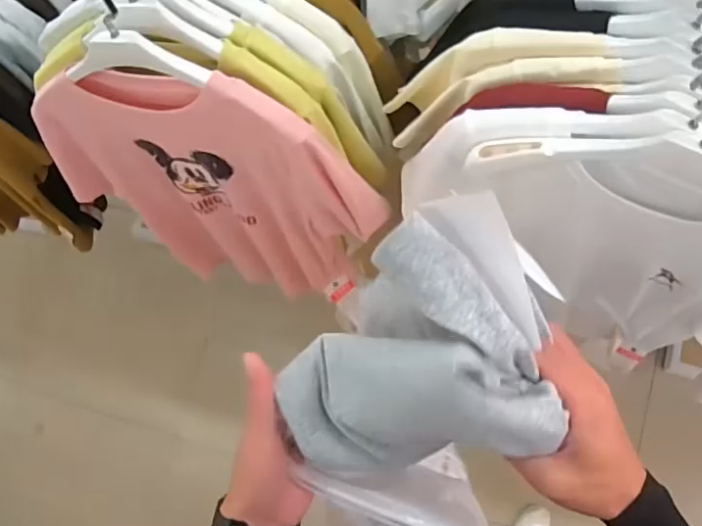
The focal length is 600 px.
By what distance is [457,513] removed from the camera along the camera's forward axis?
16.50 inches

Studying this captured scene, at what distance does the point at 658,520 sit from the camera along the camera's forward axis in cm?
32.9

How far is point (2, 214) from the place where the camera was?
3.945ft

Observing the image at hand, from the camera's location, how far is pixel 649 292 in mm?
686

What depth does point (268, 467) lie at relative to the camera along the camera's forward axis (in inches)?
13.80

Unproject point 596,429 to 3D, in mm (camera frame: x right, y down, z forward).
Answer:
(141, 93, 316)

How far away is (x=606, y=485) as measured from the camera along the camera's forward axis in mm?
312

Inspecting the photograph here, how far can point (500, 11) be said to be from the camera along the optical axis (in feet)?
1.923

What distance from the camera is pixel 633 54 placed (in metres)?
0.490

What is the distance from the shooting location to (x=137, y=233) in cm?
179.7

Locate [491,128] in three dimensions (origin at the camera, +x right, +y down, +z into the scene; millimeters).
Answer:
(123, -128, 539)

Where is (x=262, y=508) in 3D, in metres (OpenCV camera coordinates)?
(-0.061, 0.154, 0.362)
